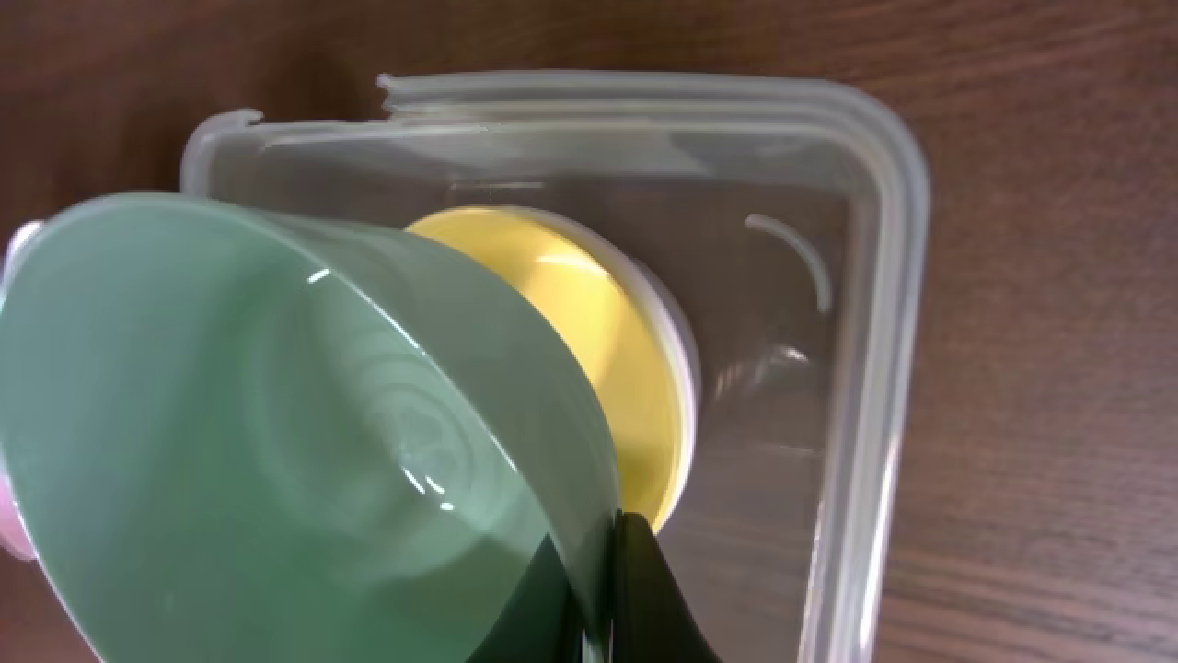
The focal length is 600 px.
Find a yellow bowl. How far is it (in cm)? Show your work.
Pixel: (512, 240)
Endpoints: (492, 209), (689, 461)
Span in pixels = sqrt((689 - 492)^2 + (461 - 209)^2) = 320 px
True span: about 8.9 cm
Depth = focal length * true span / span in pixels = 600 * 8.9 / 320 = 16.7 cm
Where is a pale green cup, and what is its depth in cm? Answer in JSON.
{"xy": [304, 433], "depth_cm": 14.9}
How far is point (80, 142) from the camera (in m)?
0.373
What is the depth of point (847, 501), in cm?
19.9
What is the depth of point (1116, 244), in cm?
15.8
